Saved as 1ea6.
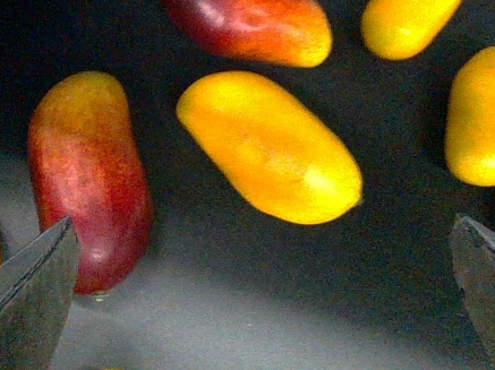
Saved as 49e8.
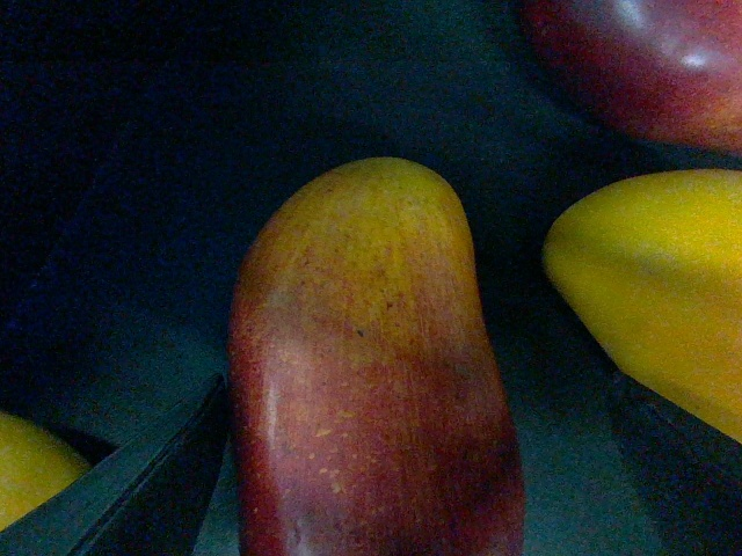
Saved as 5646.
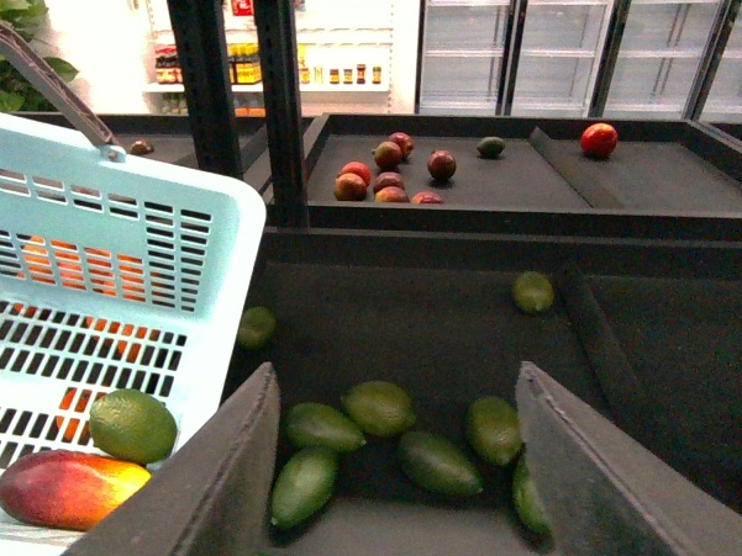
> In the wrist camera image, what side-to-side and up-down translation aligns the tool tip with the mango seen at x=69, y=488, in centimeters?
Move 21.9 cm left and 26.2 cm down.
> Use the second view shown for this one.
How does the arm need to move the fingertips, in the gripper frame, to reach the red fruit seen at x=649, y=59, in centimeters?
Approximately 5.9 cm right, 6.1 cm up and 4.7 cm forward.
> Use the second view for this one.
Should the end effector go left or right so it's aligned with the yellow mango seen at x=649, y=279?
Confirmed: right.
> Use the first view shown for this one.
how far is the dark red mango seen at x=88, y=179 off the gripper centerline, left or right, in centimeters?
7.3 cm left, approximately.
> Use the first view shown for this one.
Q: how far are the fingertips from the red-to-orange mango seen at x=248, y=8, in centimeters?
19.8 cm.
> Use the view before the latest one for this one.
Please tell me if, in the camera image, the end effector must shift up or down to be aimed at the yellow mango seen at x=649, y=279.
Up, in its own frame.
